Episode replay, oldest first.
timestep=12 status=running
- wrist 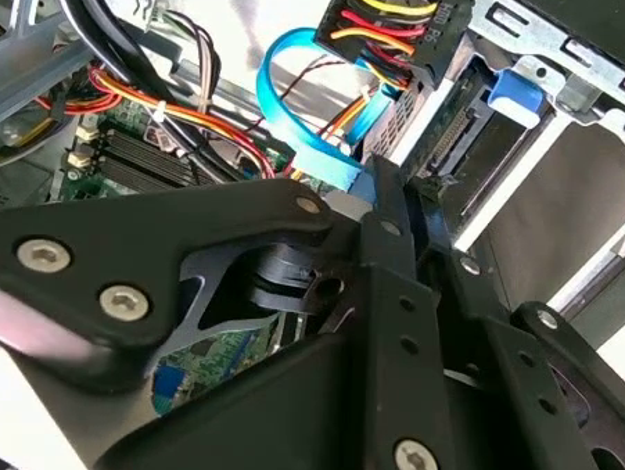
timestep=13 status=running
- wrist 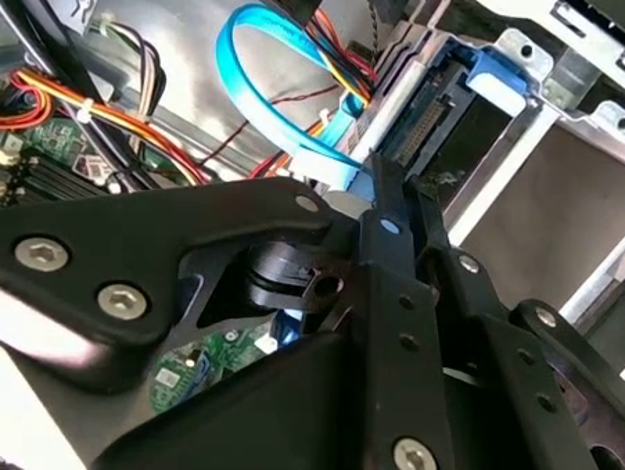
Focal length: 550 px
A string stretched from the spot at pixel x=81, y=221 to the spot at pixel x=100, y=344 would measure 0.02 m.
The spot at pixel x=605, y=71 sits 0.14 m from the camera.
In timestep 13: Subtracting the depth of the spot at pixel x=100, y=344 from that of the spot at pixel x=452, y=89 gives 0.09 m.
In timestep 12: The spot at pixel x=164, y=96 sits 0.25 m from the camera.
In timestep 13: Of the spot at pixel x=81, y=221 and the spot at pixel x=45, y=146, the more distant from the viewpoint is the spot at pixel x=45, y=146.
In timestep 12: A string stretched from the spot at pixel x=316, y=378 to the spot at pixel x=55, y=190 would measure 0.35 m.
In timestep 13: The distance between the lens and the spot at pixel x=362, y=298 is 0.09 m.
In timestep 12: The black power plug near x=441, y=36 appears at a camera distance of 0.14 m.
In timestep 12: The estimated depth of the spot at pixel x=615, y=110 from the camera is 0.17 m.
